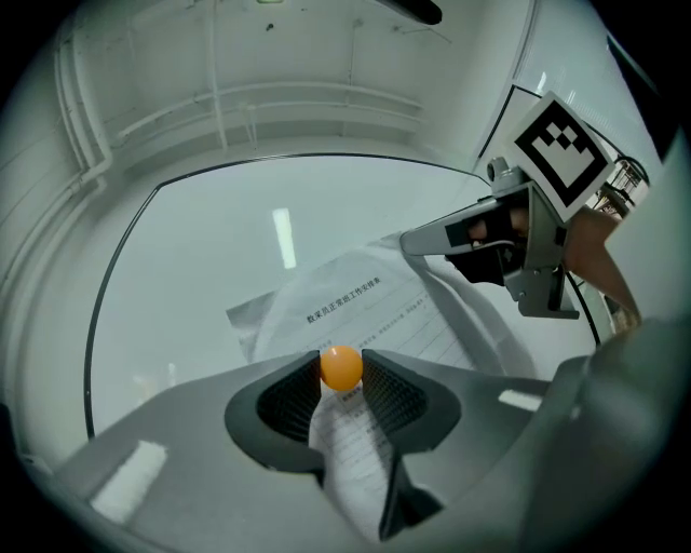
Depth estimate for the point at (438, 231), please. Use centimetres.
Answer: ~13.2 centimetres
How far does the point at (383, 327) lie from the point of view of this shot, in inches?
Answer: ~5.7 inches
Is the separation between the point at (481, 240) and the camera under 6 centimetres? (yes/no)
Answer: no
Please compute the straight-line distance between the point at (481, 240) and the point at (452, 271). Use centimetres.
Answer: ~10.6 centimetres
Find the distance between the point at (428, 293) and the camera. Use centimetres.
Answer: ~17.4 centimetres
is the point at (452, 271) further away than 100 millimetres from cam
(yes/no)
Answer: yes
